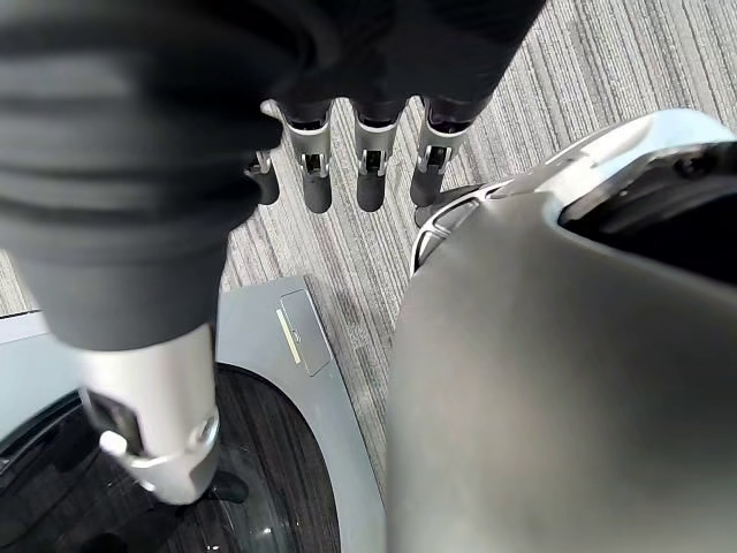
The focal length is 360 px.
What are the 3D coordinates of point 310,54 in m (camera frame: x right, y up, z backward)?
(-0.007, 0.042, -0.063)

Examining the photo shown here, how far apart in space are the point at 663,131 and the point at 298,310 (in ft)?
1.75

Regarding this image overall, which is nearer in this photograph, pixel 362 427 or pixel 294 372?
pixel 294 372

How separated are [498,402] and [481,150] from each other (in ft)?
1.78

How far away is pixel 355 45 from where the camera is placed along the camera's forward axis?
6.6 centimetres

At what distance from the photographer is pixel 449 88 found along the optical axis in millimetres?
86

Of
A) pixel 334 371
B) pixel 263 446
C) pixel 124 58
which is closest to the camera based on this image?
pixel 124 58

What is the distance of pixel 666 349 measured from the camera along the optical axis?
2.49 inches

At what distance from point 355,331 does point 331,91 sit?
0.57 meters

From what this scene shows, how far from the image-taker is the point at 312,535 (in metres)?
0.48

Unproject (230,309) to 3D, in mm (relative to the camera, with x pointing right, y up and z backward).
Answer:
(-159, -19, -478)

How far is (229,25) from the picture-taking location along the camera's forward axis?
0.05 m

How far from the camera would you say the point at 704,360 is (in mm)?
58

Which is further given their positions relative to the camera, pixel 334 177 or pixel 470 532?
pixel 334 177

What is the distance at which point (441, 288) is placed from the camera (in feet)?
0.46

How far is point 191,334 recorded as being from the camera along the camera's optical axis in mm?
64

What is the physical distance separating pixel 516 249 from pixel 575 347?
51 millimetres
